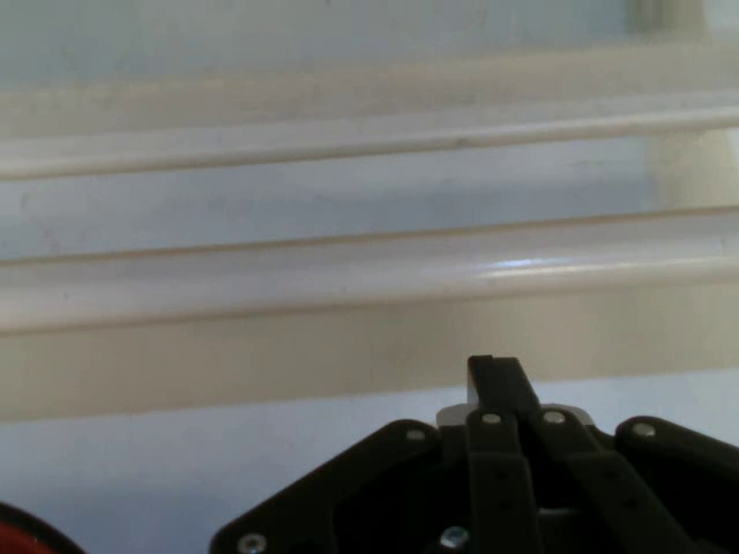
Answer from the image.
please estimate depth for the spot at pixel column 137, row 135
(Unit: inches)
6.5 in
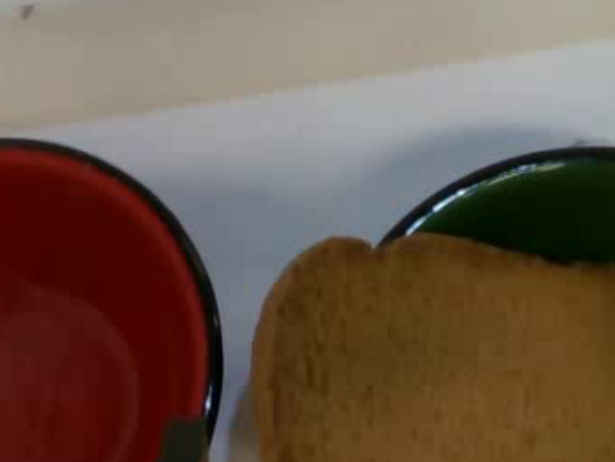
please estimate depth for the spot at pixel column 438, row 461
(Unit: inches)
11.7 in
